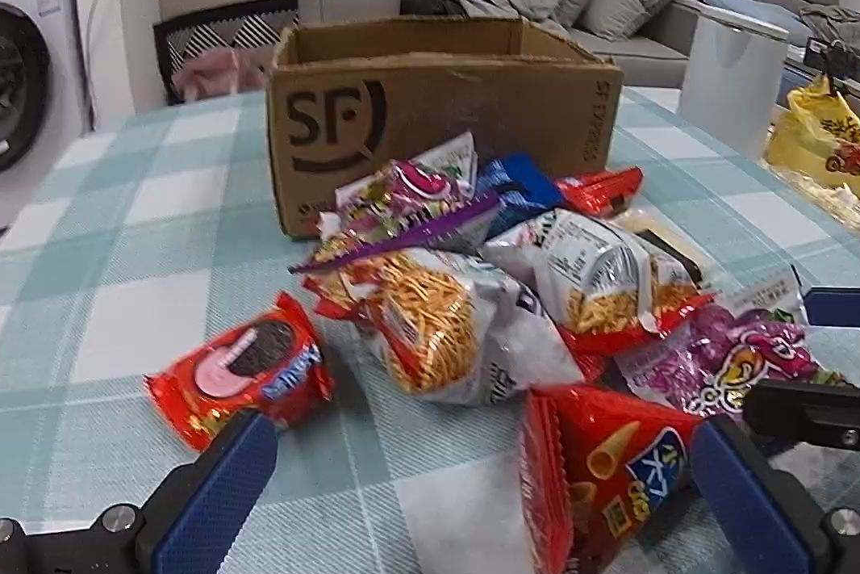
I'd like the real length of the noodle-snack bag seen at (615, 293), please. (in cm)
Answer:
I'd guess 9.1 cm.
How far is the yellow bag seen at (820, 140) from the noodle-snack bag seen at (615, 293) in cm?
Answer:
Around 83.1 cm, point to point.
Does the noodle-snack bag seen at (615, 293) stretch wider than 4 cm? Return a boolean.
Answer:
True
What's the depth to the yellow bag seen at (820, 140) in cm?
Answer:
It's roughly 77.8 cm from the lens.
